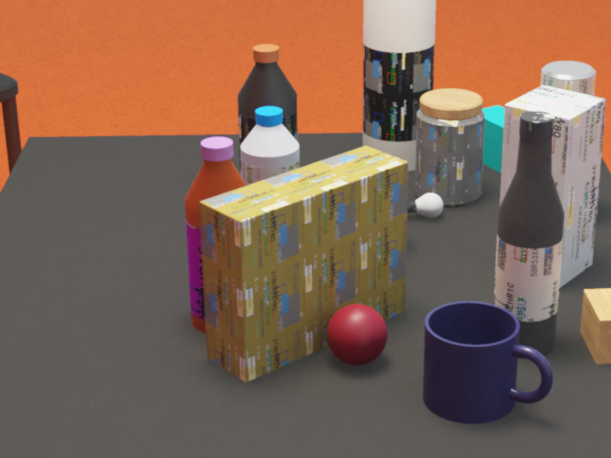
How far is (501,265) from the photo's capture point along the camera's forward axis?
1.256 m

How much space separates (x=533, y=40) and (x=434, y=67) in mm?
421

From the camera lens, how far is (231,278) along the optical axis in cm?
121.4

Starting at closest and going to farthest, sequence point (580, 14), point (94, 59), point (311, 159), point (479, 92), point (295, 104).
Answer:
point (295, 104), point (311, 159), point (479, 92), point (94, 59), point (580, 14)

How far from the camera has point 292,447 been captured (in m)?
1.150

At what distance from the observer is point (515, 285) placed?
1.250 meters

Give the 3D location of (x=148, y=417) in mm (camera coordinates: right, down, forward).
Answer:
(-138, 166, 1196)

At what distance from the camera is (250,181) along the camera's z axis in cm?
151.7

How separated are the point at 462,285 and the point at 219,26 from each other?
3.184 metres

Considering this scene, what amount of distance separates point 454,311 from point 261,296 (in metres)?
0.174

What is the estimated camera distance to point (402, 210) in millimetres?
1315

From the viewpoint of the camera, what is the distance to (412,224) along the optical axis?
1.557 meters

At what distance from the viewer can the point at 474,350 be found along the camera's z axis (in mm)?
1149

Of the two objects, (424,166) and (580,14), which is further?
(580,14)

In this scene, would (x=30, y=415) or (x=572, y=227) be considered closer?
(x=30, y=415)

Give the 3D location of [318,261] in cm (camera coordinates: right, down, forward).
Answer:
(1.2, 3.0, 125.8)

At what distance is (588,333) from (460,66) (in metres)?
2.838
